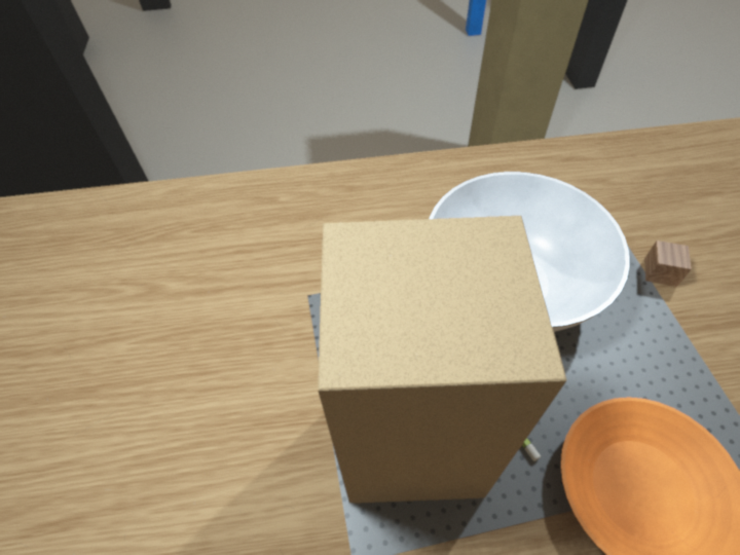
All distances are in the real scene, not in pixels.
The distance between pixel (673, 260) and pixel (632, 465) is 21.7 centimeters.
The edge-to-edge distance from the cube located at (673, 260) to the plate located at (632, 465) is 15.2 centimeters.
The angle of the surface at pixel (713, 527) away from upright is 51°.
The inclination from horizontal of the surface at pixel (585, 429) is 40°.
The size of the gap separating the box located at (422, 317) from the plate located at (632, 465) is 5.9 centimeters.
